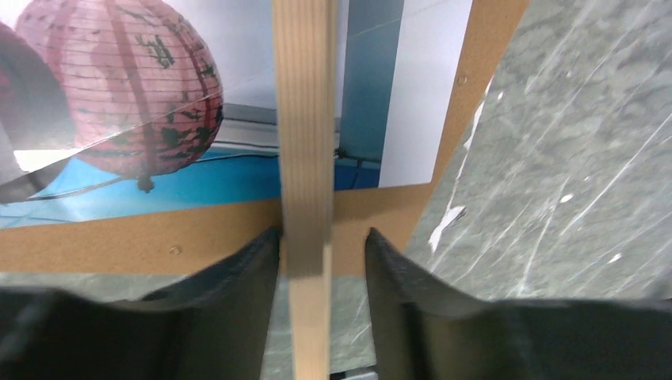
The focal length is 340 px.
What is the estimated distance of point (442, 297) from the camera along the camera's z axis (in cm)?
7.7

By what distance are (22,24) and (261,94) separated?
6.6 cm

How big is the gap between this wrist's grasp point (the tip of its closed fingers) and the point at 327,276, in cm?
2.0

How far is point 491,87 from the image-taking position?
0.489 feet

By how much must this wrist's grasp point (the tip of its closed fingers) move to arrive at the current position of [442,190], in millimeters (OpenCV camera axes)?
(60, -18, 23)

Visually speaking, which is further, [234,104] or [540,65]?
[540,65]

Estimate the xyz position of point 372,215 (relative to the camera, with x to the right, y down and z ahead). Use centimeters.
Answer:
(1.8, 1.1, 16.3)

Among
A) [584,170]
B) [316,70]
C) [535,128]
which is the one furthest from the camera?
[584,170]

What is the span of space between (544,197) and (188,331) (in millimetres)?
202

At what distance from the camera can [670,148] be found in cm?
20.9

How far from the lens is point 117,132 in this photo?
0.370 feet

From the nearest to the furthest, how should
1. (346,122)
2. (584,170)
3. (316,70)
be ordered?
(316,70), (346,122), (584,170)

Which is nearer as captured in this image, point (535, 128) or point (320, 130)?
point (320, 130)

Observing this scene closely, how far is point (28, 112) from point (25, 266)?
0.210 ft

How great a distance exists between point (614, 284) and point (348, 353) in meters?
0.238

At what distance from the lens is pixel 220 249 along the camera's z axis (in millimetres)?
150

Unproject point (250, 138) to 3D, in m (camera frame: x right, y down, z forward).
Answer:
(-0.031, -0.020, 0.127)

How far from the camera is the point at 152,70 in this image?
106mm

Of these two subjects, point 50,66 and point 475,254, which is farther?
point 475,254

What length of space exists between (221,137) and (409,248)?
0.117 m

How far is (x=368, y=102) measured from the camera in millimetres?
132

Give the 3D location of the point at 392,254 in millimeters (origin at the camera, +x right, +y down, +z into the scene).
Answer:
(18, 20, 108)

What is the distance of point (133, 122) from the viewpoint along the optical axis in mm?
113

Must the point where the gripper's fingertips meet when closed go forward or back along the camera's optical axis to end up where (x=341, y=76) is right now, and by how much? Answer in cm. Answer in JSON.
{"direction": "back", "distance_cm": 2.6}

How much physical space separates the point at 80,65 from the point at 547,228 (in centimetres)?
24.9

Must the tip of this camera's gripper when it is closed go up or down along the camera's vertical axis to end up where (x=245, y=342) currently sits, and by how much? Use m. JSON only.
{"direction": "down", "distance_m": 0.032}

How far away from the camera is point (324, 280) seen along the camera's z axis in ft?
0.483
